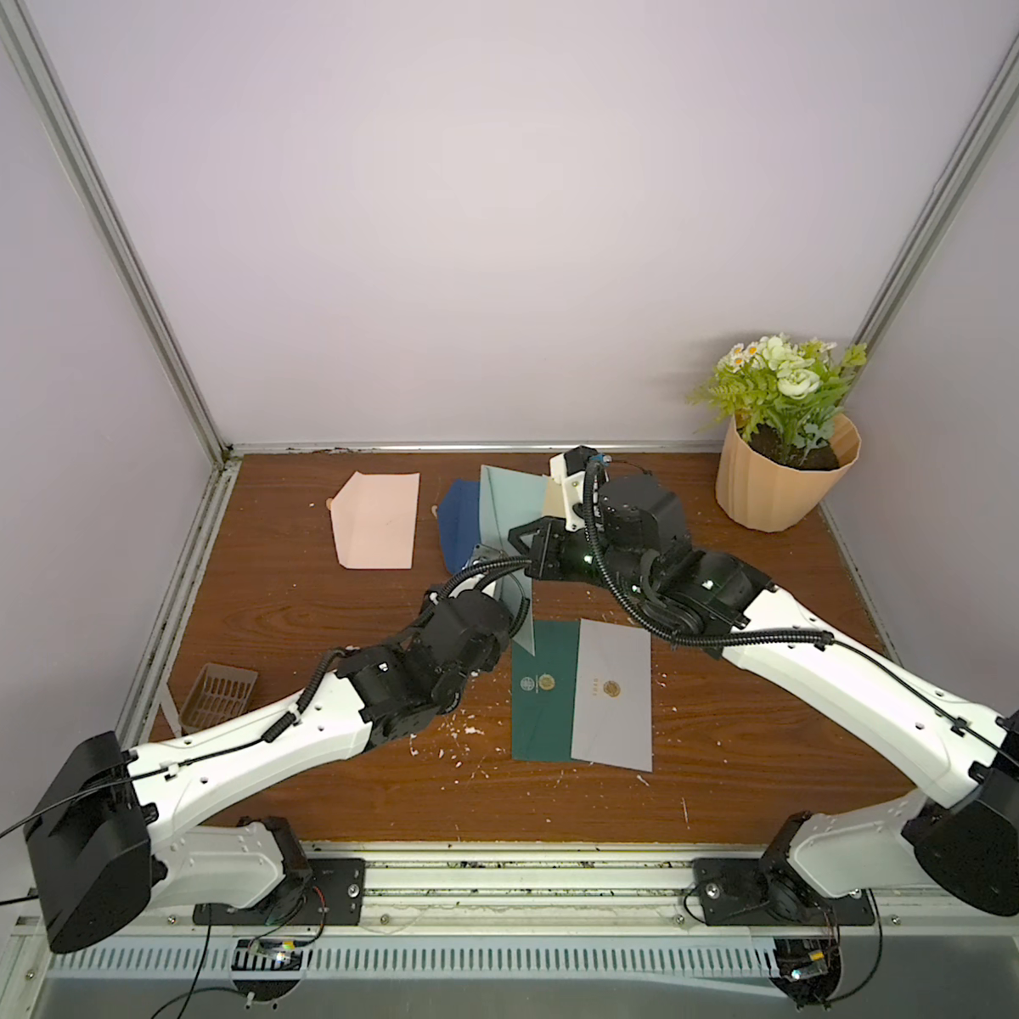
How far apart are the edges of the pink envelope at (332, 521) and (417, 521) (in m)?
0.154
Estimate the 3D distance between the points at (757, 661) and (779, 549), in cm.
65.6
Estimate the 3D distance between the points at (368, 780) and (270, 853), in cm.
22.1
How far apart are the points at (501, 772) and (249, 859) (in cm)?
35.6
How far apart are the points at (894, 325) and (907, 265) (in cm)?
10.3
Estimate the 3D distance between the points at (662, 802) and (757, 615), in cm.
44.1
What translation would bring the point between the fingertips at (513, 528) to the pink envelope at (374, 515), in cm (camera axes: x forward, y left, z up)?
39.5, 23.0, 0.7
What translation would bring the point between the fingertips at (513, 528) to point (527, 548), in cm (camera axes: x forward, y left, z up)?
-3.5, -1.4, -2.1
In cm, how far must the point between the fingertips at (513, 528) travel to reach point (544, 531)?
10.2
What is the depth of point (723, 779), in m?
0.835
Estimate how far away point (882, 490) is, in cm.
101.0
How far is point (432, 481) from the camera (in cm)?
119.0
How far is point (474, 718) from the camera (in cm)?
89.0
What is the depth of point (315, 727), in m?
0.505
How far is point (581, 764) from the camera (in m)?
0.844
